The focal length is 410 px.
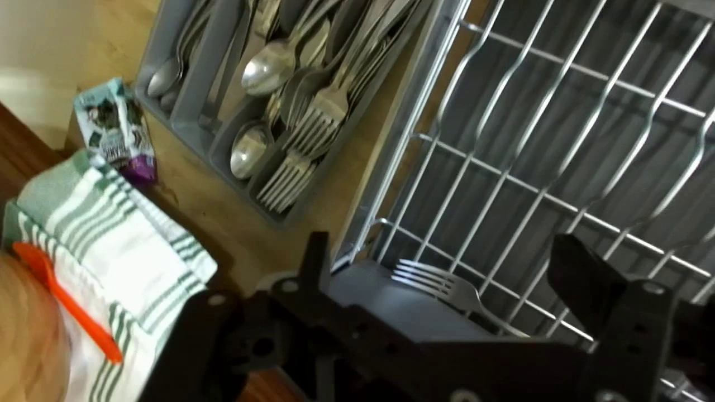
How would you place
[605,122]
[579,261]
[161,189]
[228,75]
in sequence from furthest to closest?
[161,189]
[228,75]
[605,122]
[579,261]

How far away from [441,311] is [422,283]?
2.9cm

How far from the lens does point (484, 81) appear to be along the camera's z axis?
1.077 ft

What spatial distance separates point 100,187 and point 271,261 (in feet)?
0.662

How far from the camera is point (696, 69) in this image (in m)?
0.277

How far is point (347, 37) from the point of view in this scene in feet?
1.237

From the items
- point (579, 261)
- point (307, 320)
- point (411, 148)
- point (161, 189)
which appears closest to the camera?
point (307, 320)

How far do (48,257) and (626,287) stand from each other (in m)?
0.468

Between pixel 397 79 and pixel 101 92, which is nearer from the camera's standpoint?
pixel 397 79

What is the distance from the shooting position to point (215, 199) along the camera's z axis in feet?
1.733

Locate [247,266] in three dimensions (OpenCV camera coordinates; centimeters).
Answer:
(-14.5, 8.2, 52.9)

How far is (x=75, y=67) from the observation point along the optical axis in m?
0.581

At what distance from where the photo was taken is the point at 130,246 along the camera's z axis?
1.242 feet

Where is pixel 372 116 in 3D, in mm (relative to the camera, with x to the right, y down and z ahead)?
(12, -86, 407)

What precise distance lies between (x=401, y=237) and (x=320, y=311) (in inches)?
11.17

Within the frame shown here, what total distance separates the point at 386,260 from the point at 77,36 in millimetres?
531

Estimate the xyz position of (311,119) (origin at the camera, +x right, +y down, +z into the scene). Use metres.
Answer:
(-0.046, -0.080, 0.390)

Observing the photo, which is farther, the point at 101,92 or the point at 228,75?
the point at 101,92

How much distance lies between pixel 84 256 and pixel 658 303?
43.3cm

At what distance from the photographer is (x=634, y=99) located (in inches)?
11.58

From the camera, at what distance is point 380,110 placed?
0.403 meters

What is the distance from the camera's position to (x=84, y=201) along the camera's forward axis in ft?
1.278

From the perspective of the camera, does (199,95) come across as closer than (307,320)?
No
